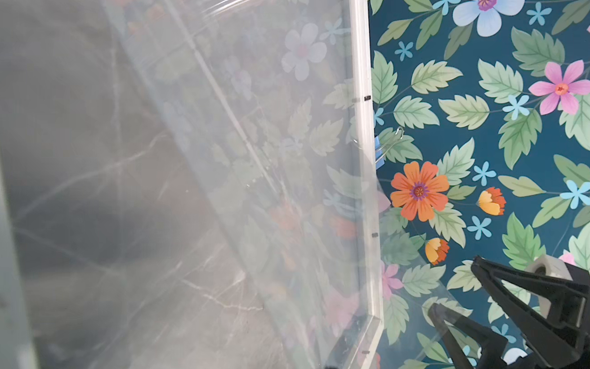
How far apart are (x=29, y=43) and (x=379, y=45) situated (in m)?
0.49

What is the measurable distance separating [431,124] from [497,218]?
16.3cm

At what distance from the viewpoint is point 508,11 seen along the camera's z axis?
41.2cm

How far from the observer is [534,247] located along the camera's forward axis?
0.38 m

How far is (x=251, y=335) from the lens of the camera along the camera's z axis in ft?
0.52

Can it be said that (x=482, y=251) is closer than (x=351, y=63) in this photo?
No

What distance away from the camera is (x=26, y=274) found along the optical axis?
0.266 ft

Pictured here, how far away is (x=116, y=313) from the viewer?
9.9 cm

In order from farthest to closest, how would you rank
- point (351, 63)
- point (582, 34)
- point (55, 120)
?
1. point (582, 34)
2. point (351, 63)
3. point (55, 120)

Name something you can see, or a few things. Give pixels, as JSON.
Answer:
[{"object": "clear sheet", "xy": [192, 175]}]

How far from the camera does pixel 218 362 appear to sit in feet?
0.44

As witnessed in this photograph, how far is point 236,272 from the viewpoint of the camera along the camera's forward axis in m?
0.15

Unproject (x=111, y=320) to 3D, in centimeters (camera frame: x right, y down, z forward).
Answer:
(-5.7, 4.0, 9.7)

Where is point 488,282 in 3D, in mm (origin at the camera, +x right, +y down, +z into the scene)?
(146, 70, 207)

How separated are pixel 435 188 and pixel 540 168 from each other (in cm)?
13.9

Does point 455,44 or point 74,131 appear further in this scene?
point 455,44

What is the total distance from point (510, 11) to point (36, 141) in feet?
1.76

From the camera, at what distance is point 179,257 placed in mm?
122
